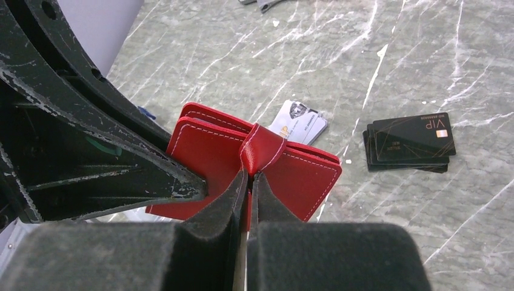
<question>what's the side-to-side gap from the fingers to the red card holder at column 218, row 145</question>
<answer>left: 17 millimetres</answer>
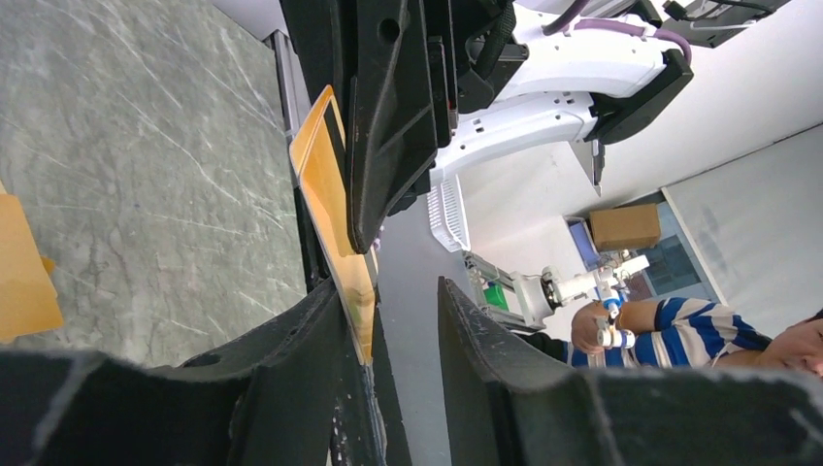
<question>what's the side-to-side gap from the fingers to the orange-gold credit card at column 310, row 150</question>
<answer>left: 23 millimetres</answer>
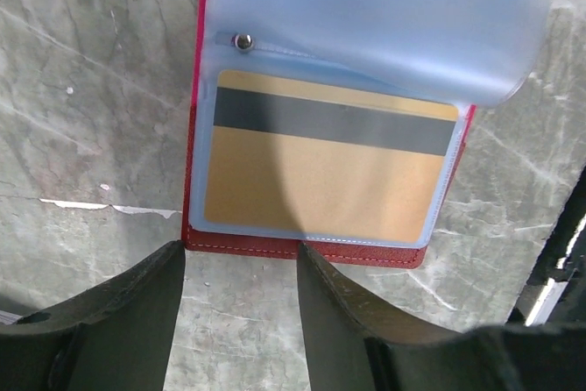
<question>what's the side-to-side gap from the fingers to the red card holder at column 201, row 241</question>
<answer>left: 16 millimetres</answer>
